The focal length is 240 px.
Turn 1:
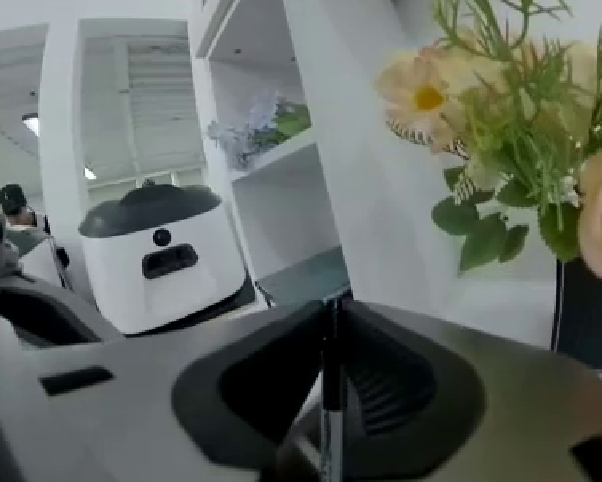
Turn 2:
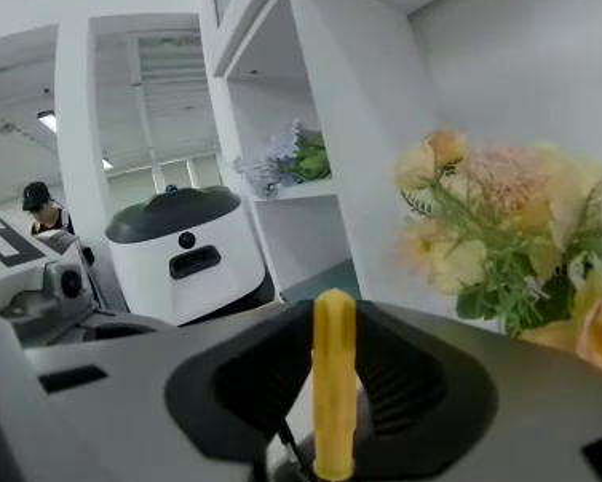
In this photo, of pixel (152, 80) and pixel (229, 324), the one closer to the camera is pixel (229, 324).
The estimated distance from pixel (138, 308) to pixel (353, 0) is 95.9 centimetres.
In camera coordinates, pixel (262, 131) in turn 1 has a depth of 33.0 centimetres.
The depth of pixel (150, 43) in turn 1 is 154.9 centimetres.
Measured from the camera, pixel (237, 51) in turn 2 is 31.8 centimetres away.
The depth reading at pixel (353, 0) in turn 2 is 20.3 centimetres.
